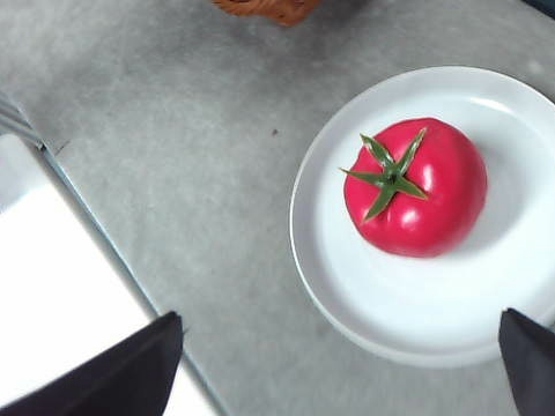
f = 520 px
Relative to the photo, should the dark green spiky calyx at pixel (390, 180) be pushed down or up so it arrives at the plate at pixel (417, 312)?
down
Are the jaws located right of the plate at pixel (417, 312) in this frame?
no
To place the plate at pixel (417, 312) at the tomato at pixel (415, 183), would a person move it down or up in the picture?
up
which way should the gripper go, right or left, to give the dark green spiky calyx at pixel (390, 180) more room?
left
In the photo, does the tomato at pixel (415, 183) need to be moved right or left to come in line with the stationary gripper?
left
